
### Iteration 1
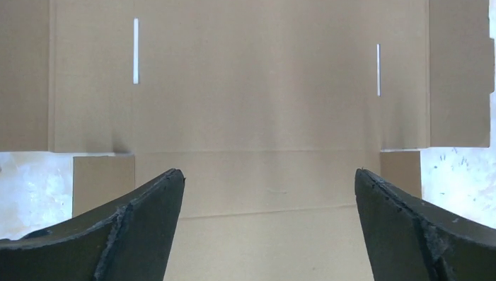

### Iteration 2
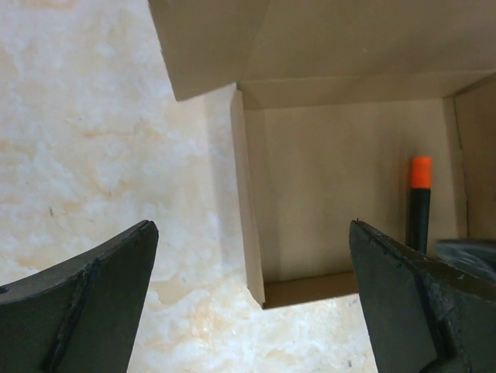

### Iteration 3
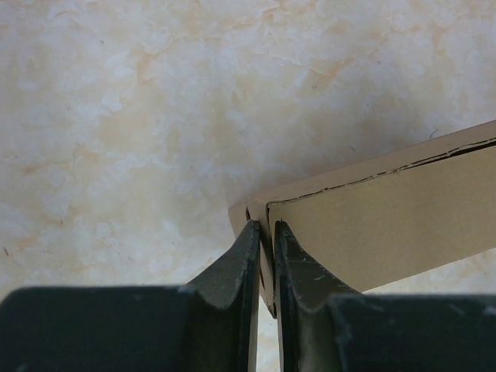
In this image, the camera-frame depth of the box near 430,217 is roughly 7.3 inches.
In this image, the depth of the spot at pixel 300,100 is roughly 14.7 inches.
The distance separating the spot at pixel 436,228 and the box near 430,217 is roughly 0.3 inches.
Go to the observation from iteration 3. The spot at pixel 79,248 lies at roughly 13.4 inches from the camera.
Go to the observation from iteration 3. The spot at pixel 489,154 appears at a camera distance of 7.6 inches.
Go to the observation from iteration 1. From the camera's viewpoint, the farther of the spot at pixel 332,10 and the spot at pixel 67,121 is the spot at pixel 332,10.
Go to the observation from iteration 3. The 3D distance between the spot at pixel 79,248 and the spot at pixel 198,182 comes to 5.3 inches.
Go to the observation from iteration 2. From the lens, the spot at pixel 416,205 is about 13.6 inches away.
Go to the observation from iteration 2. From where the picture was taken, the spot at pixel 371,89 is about 12.5 inches away.
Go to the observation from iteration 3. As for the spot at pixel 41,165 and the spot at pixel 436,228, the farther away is the spot at pixel 41,165.
